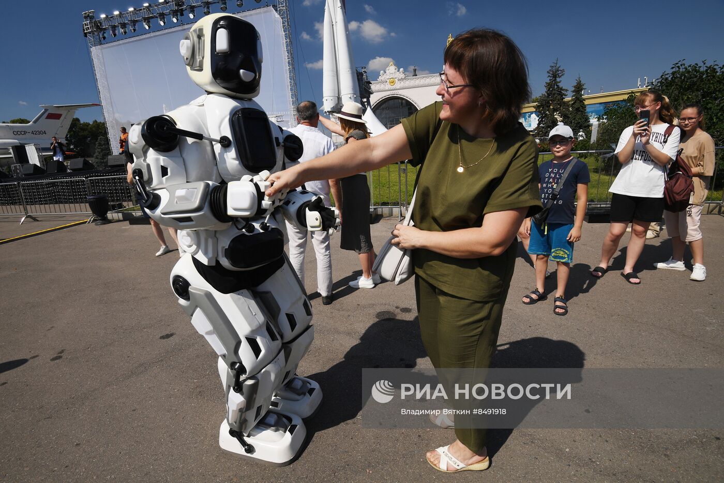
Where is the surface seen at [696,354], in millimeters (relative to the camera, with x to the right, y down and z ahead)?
(2704, 914, 2953)

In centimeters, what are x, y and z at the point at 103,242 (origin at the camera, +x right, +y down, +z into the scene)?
(-537, 1, 760)

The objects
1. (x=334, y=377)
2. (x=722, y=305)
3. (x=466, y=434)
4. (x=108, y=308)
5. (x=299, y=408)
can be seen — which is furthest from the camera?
(x=108, y=308)

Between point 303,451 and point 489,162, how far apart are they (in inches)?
76.9

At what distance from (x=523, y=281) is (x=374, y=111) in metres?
51.8

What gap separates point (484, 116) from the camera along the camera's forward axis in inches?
58.4

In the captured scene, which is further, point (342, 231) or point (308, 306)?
point (342, 231)

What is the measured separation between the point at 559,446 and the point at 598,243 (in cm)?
479

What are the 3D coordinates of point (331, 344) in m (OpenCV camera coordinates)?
(-0.28, 0.94, 3.36)

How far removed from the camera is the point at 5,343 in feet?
12.1

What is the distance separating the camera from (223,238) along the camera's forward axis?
5.77 ft

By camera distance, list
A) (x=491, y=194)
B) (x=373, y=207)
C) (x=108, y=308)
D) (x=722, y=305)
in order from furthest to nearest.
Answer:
(x=373, y=207), (x=108, y=308), (x=722, y=305), (x=491, y=194)

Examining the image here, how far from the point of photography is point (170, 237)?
762cm

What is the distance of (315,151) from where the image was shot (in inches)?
149

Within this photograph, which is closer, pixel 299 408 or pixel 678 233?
pixel 299 408

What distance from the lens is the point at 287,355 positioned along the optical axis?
2.12 m

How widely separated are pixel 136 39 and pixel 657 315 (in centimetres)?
3507

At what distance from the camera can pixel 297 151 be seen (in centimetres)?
217

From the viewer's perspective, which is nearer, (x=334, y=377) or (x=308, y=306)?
(x=308, y=306)

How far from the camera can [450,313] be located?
1.71m

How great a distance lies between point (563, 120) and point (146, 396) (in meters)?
39.3

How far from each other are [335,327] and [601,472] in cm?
232

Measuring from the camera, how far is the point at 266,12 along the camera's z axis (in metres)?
23.9
